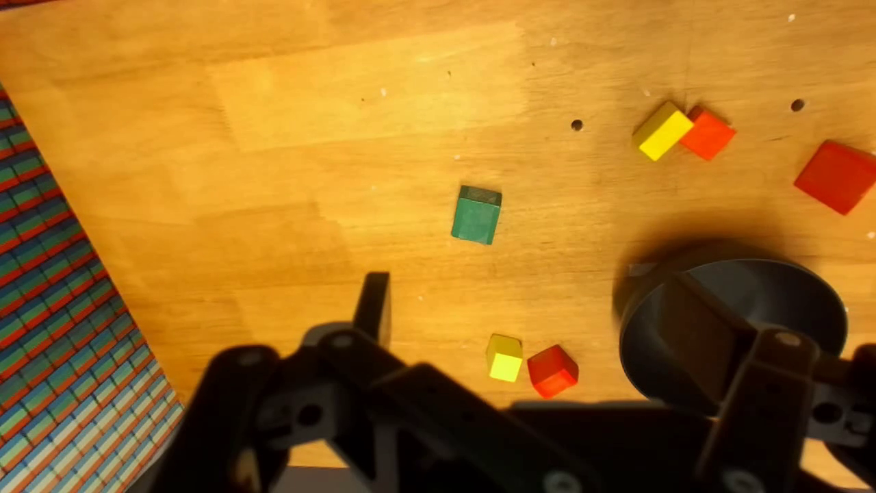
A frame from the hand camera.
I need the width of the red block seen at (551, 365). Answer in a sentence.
It's about 4.7 cm across.

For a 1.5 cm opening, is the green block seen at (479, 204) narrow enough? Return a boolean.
false

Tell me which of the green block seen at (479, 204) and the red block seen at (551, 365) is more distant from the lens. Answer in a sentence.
The red block is further.

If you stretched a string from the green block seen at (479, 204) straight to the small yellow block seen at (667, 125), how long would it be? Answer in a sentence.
It comes to 15.5 cm.

